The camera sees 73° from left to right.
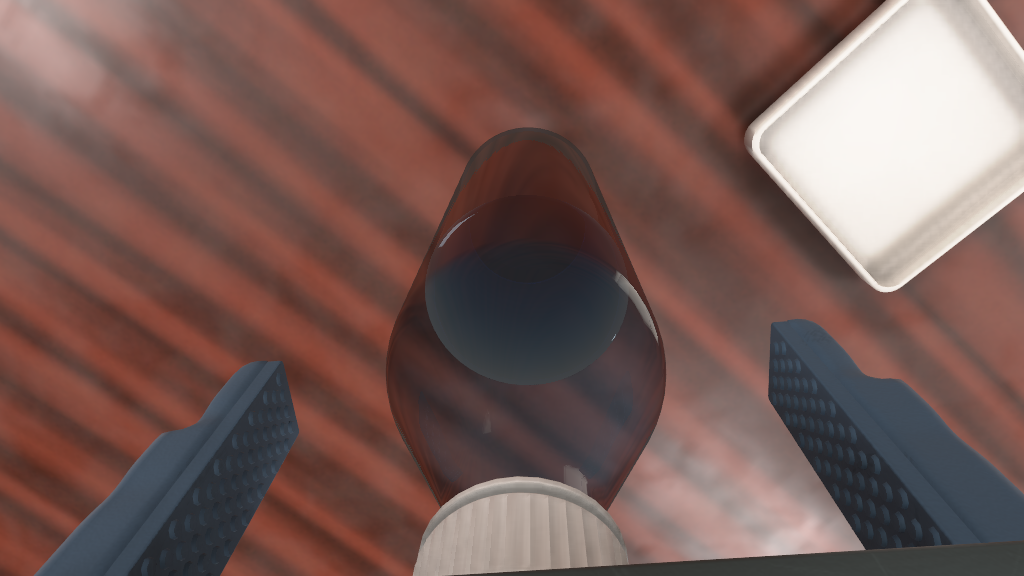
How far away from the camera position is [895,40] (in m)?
0.31

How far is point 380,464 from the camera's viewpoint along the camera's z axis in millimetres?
399

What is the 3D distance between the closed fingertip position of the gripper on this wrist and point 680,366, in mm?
228

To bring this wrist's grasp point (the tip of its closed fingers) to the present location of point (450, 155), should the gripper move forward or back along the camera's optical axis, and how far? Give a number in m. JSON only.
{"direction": "forward", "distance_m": 0.173}

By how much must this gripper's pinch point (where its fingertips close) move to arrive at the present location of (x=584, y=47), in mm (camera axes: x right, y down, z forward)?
(30, -131, 155)

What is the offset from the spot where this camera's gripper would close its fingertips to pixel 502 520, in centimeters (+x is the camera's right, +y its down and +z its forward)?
(-0.5, 1.0, -6.9)

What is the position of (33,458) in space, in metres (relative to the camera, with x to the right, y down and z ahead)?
(-0.277, 0.099, 0.403)

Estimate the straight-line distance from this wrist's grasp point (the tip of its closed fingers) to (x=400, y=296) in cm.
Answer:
21.0

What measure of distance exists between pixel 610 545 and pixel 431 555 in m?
0.02

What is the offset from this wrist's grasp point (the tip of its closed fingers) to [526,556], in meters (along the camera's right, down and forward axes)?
(-0.002, 0.012, -0.076)

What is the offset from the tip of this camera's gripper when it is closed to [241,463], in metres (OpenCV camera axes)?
(-0.056, 0.013, -0.027)

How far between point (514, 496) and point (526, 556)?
0.01m

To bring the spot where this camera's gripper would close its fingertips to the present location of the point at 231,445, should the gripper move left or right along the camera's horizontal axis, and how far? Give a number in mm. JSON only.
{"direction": "left", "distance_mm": 57}

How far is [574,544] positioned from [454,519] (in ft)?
0.06

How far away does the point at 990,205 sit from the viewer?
0.32 metres

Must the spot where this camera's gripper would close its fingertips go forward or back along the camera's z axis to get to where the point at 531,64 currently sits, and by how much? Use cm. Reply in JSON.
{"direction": "forward", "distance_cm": 15.8}

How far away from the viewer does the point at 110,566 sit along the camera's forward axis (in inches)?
3.94

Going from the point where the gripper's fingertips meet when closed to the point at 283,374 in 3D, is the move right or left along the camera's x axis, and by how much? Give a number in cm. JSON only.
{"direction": "left", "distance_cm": 5.6}

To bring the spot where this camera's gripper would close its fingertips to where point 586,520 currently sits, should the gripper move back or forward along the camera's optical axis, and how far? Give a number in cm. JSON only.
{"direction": "back", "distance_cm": 6.5}

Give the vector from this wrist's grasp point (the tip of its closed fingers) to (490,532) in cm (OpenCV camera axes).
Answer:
(-0.6, 1.1, -7.2)
